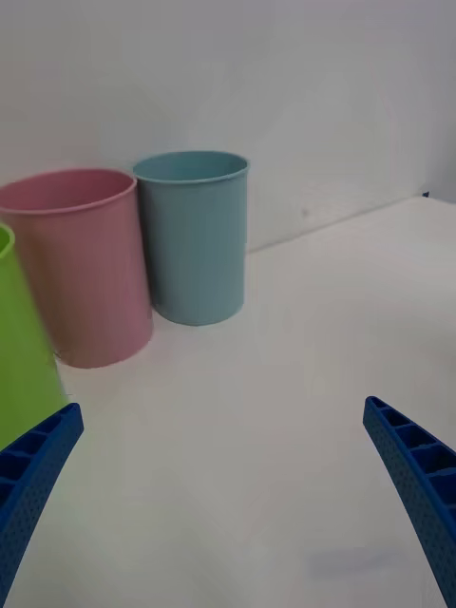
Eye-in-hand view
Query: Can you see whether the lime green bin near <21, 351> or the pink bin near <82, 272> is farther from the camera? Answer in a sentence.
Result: Checking the lime green bin near <21, 351> against the pink bin near <82, 272>, the farther from the camera turns out to be the pink bin.
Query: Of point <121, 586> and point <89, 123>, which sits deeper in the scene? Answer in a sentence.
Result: Comparing point <121, 586> with point <89, 123>, the object at greater depth is point <89, 123>.
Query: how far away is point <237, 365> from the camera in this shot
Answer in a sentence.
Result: From where the picture was taken, point <237, 365> is about 50.4 cm away.
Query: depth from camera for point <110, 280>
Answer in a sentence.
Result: Relative to the camera, point <110, 280> sits at a depth of 44.7 cm.
